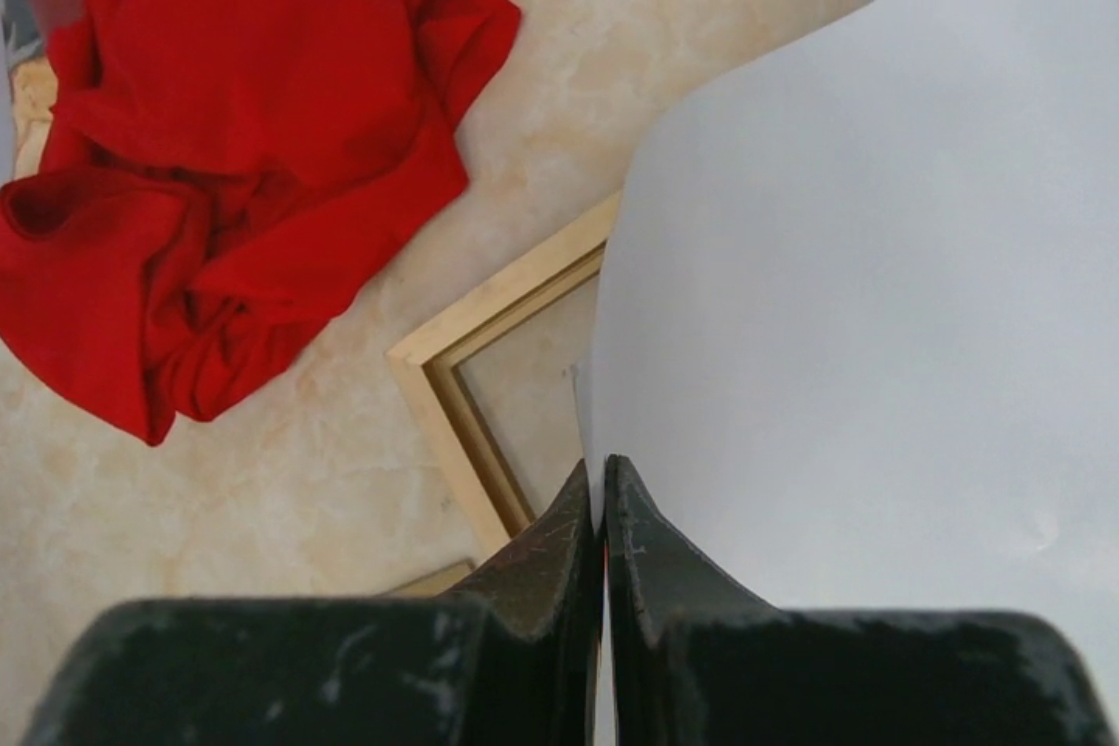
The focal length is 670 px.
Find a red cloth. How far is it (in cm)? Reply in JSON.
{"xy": [250, 159], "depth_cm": 26.1}
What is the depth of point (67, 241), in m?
0.275
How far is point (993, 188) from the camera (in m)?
0.244
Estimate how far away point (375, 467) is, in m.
0.329
